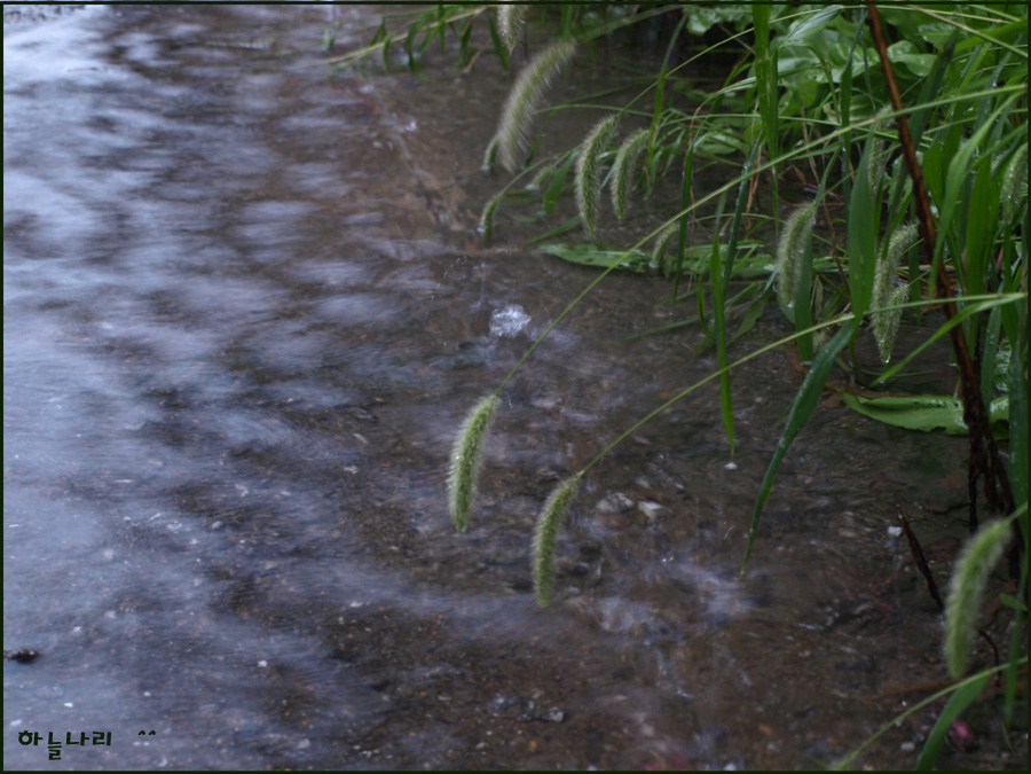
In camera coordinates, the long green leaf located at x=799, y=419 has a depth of 57.2 centimetres.
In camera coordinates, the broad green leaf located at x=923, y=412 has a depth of 71.9 centimetres.
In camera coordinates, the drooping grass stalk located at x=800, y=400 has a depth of 57.1 centimetres.
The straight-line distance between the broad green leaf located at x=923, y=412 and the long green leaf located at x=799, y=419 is 17.5 centimetres.
